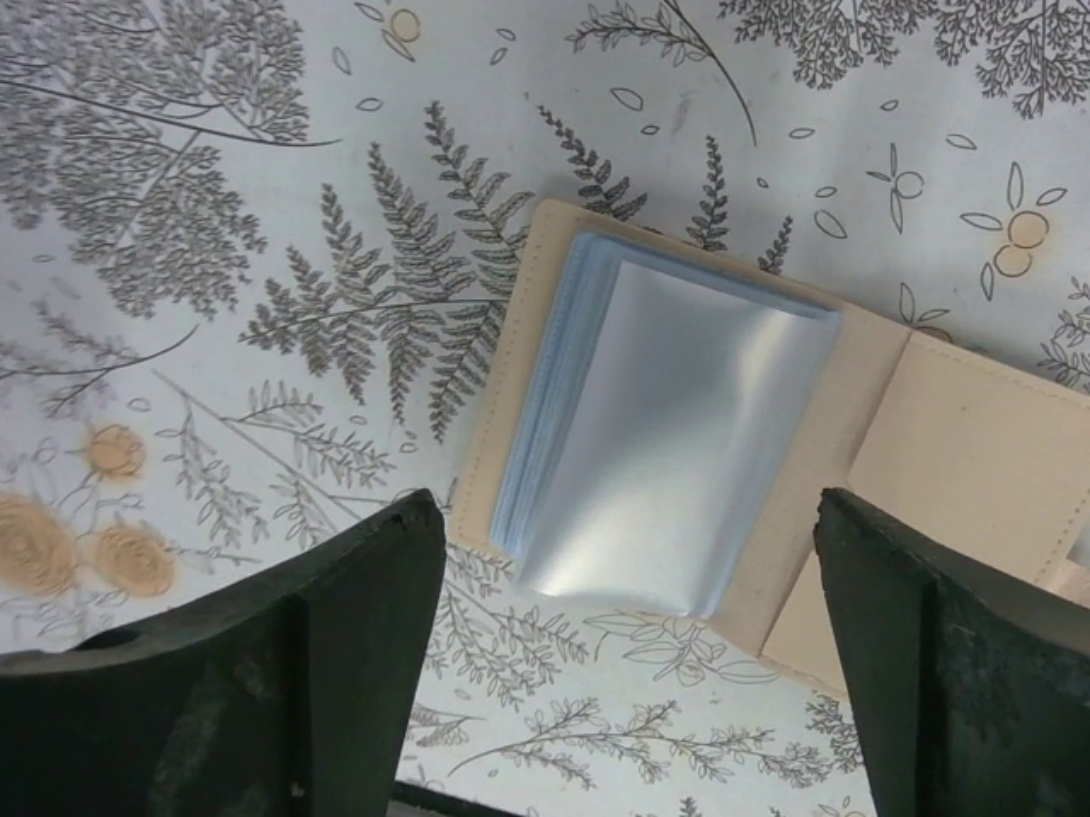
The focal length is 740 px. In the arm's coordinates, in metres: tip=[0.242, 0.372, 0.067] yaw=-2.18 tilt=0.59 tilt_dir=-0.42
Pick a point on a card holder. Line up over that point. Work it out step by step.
Card holder: pixel (964, 443)
Where the gripper would land: (658, 423)
Error right in the image ≈ 0.082 m
Error up in the image ≈ -0.005 m
Image right, in the arm's axes = (cos(yaw), sin(yaw)) = (cos(-2.18), sin(-2.18)) = (-0.572, -0.820)
Image up, in the arm's axes = (-sin(yaw), cos(yaw)) = (0.820, -0.572)
Move = error right * image right + error up * image up = 0.082 * (-0.572, -0.820) + (-0.005) * (0.820, -0.572) = (-0.051, -0.064) m
Goal = tip + move = (0.242, 0.372) + (-0.051, -0.064) = (0.191, 0.308) m
Distance to move = sqrt((-0.051)^2 + (-0.064)^2) = 0.082 m
Lined up to begin with (within 0.02 m)? 0.082 >= 0.02, so no
